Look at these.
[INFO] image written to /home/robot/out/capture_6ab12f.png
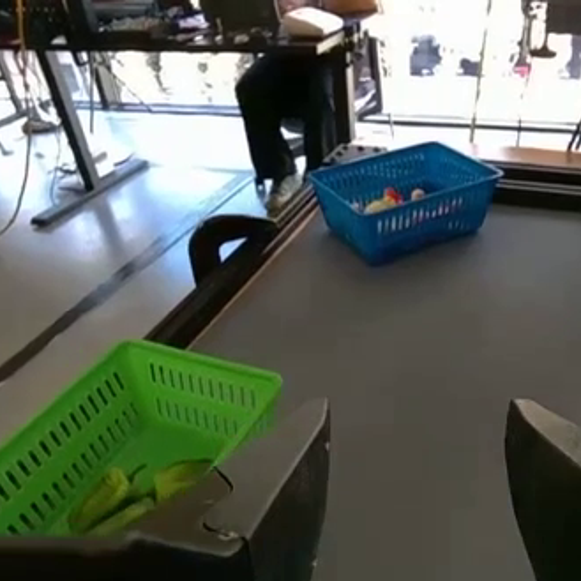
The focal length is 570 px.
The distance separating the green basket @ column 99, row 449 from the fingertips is 285 mm.
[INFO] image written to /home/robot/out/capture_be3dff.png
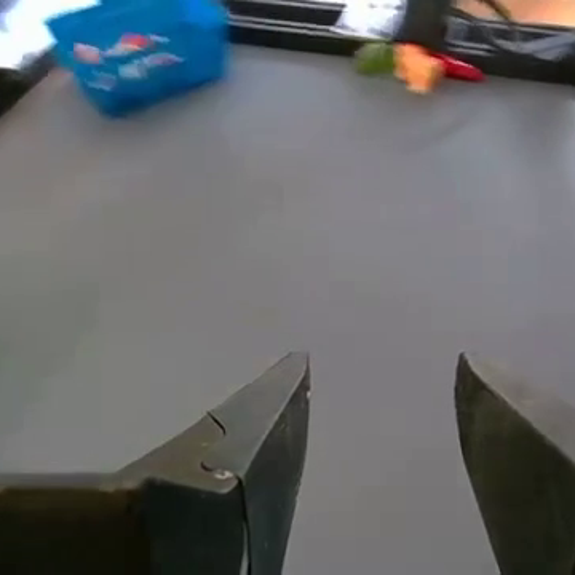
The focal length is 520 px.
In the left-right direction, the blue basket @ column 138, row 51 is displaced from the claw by 182 mm left.
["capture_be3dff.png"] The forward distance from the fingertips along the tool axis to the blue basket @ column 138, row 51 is 395 mm.
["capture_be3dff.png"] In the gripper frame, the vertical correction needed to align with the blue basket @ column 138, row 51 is 100 mm up.
